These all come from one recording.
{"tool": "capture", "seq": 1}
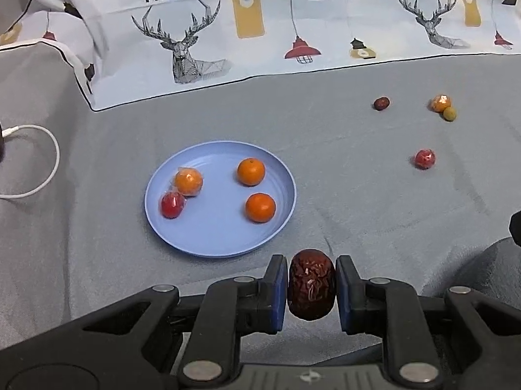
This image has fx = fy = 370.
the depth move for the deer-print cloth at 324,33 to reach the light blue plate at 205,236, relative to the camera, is closer
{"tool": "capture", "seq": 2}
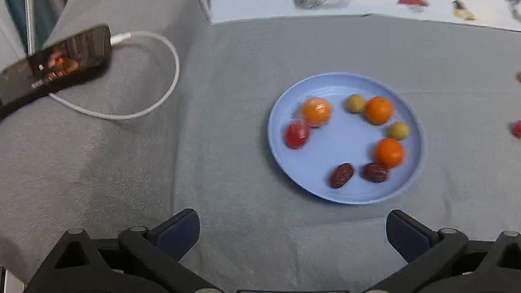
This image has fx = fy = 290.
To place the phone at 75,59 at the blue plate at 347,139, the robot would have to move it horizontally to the right in the image.
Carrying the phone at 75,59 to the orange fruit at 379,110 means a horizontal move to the right in the frame.
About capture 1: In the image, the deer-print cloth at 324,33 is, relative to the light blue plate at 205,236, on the right.
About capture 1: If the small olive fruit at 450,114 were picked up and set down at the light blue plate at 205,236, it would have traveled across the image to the left.
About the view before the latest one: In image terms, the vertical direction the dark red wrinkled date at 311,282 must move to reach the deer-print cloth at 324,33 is up.
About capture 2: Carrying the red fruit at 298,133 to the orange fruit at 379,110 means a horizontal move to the right in the frame.
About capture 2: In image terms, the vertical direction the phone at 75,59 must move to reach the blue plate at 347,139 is down.
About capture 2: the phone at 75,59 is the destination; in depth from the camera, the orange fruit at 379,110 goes closer
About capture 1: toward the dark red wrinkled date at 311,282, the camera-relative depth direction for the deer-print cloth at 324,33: closer
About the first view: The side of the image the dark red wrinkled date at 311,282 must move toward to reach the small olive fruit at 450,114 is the right.
